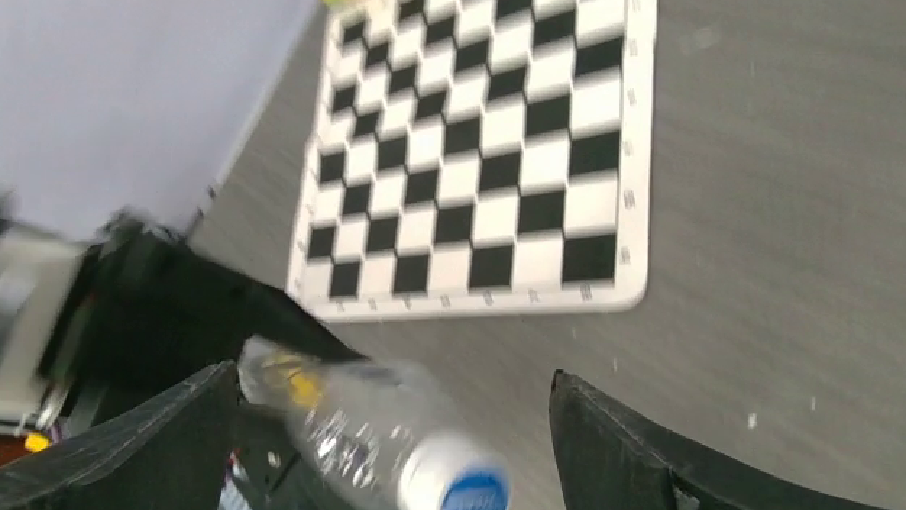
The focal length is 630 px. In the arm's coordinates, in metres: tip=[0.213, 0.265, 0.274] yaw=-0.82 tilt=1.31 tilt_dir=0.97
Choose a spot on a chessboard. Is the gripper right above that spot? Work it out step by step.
Chessboard: at (473, 207)
Going straight down, the gripper lands at: (696, 470)
Offset right in the picture ≈ -0.129 m
Offset up in the picture ≈ 0.202 m
Picture right, in the arm's axes = (cos(yaw), sin(yaw)) = (cos(-0.82), sin(-0.82)) = (0.682, -0.731)
Picture up, in the arm's axes = (-sin(yaw), cos(yaw)) = (0.731, 0.682)
Move = offset right × picture right + offset up × picture up = -0.129 × (0.682, -0.731) + 0.202 × (0.731, 0.682) = (0.060, 0.232) m
Target = tip + move = (0.213, 0.265) + (0.060, 0.232) = (0.273, 0.497) m
Length of the move = √(0.060² + 0.232²) = 0.240 m
Lined up (within 0.02 m)? 0.240 ≥ 0.02, so no
